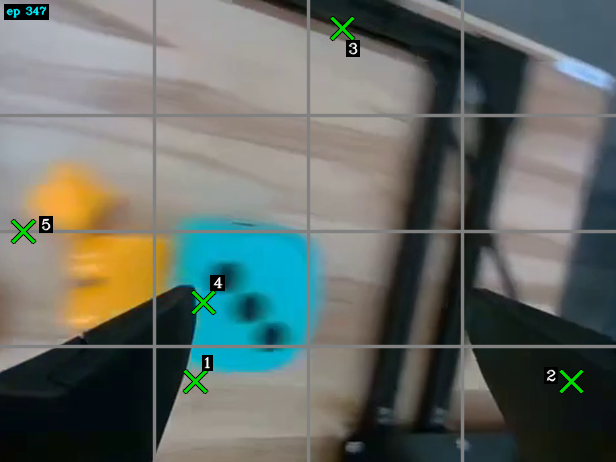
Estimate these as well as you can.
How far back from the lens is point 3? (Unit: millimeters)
Around 305 millimetres
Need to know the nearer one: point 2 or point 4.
Point 2
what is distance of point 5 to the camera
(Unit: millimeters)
Around 250 millimetres
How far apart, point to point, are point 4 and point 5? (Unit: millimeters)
Around 132 millimetres
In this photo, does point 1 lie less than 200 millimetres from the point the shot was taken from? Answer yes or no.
No
